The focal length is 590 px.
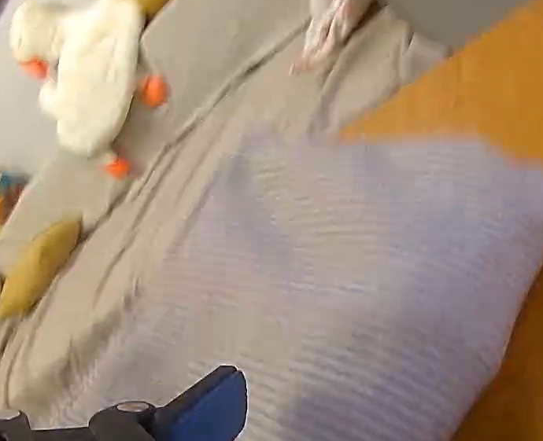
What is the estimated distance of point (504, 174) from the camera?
170 mm

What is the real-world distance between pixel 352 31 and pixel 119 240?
76.1 cm

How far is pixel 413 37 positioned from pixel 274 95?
1.265 feet

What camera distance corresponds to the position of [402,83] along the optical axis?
670 millimetres

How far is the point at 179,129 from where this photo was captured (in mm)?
1531

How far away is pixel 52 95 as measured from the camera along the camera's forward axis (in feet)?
5.79

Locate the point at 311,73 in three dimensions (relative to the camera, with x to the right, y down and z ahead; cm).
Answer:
(5.9, -23.5, 91.9)

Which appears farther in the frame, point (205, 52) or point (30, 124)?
point (30, 124)

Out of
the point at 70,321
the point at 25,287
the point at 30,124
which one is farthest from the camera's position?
the point at 30,124

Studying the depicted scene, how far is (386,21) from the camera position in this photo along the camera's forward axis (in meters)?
0.77

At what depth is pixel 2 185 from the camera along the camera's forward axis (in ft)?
7.17

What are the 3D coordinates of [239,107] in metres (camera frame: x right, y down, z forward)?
(-0.068, -0.226, 1.168)

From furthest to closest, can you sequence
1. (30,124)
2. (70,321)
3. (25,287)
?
1. (30,124)
2. (25,287)
3. (70,321)

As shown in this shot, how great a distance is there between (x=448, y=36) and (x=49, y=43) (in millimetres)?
1424

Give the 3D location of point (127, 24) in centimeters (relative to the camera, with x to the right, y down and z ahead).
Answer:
(-40.6, -52.3, 150.2)

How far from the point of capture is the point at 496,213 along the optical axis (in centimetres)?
16.0

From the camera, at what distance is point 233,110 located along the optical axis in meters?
1.19

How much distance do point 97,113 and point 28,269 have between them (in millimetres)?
559

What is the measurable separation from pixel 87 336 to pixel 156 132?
1.984 feet

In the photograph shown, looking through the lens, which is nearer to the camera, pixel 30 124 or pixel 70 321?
pixel 70 321

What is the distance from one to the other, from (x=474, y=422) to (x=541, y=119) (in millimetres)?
156

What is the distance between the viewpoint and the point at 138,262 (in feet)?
3.63
